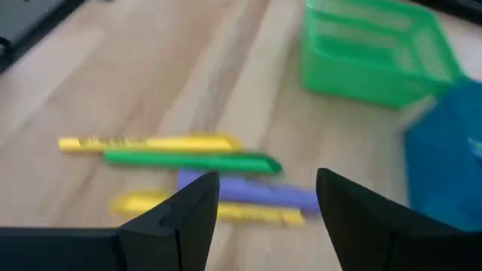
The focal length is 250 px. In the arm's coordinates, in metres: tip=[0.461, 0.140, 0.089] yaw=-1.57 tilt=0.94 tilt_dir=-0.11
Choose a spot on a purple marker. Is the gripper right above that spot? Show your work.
Purple marker: at (239, 190)
Spot straight below the gripper: (239, 221)
Offset right in the picture ≈ -0.001 m
Offset up in the picture ≈ 0.020 m
Picture right, in the arm's axes = (cos(yaw), sin(yaw)) = (cos(-1.57), sin(-1.57)) = (0.001, -1.000)
Picture up, in the arm's axes = (-sin(yaw), cos(yaw)) = (1.000, 0.001)
Move = offset right × picture right + offset up × picture up = -0.001 × (0.001, -1.000) + 0.020 × (1.000, 0.001) = (0.020, 0.001) m
New position = tip + move = (0.461, 0.140) + (0.020, 0.001) = (0.481, 0.141) m
Distance to move = √(0.020² + 0.001²) = 0.02002 m
Lined up (within 0.02 m)? 0.02002 ≥ 0.02, so no
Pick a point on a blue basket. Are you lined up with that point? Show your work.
Blue basket: at (444, 161)
Spot straight below the gripper: (239, 221)
Offset right in the picture ≈ 0.155 m
Offset up in the picture ≈ 0.043 m
Picture right, in the arm's axes = (cos(yaw), sin(yaw)) = (cos(-1.57), sin(-1.57)) = (0.001, -1.000)
Picture up, in the arm's axes = (-sin(yaw), cos(yaw)) = (1.000, 0.001)
Move = offset right × picture right + offset up × picture up = 0.155 × (0.001, -1.000) + 0.043 × (1.000, 0.001) = (0.043, -0.155) m
New position = tip + move = (0.461, 0.140) + (0.043, -0.155) = (0.504, -0.015) m
Distance to move = √(0.043² + (-0.155)²) = 0.161 m
Lined up (within 0.02 m)? 0.161 ≥ 0.02, so no
